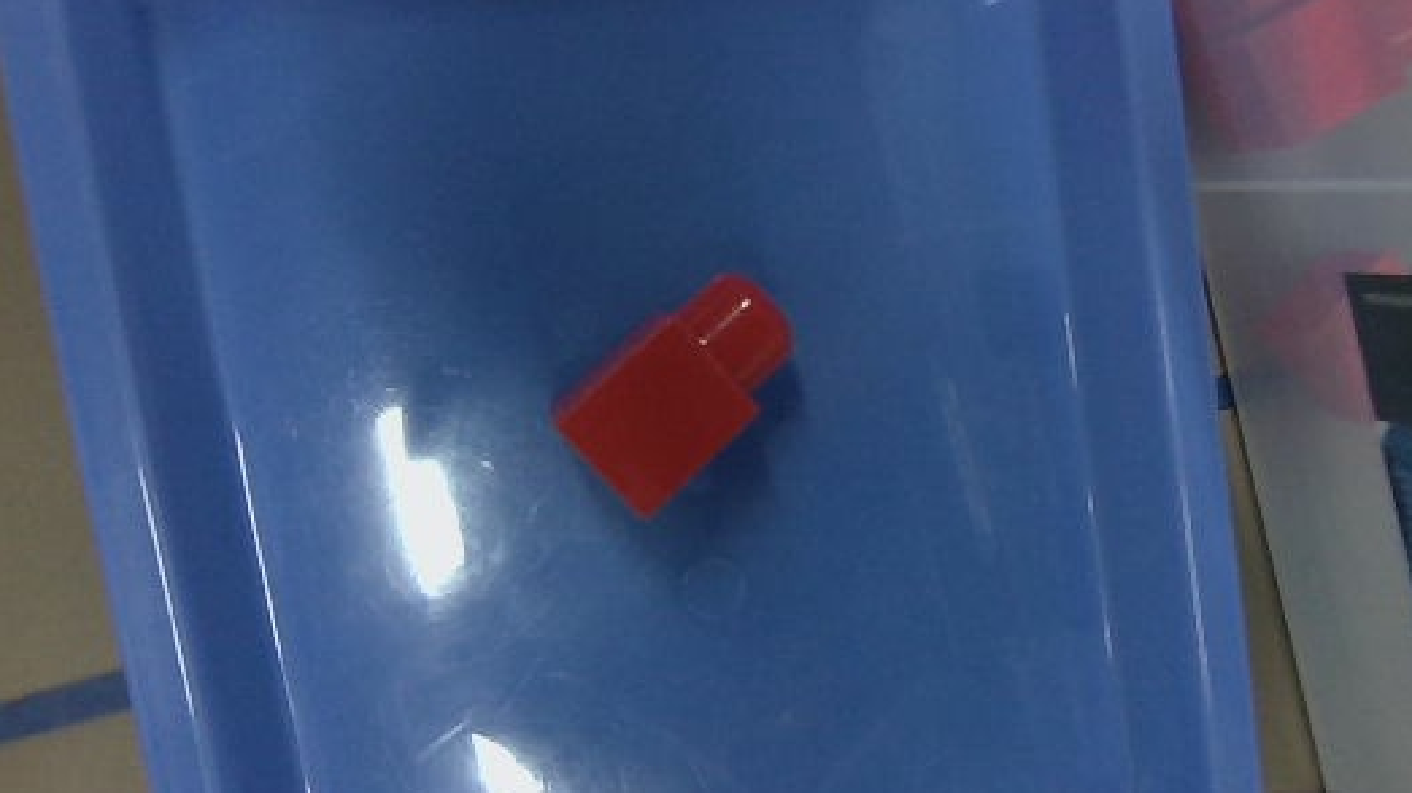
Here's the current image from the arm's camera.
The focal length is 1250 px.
depth from camera for the blue tray located at (152, 540)
Answer:
~10.1 inches
Length of the red block located at (679, 397) (longest side)?
Answer:
~2.3 inches
the red block located at (679, 397), width
Answer:
~1.3 inches
What is the depth value of the red block located at (679, 397)?
Answer:
~11.1 inches
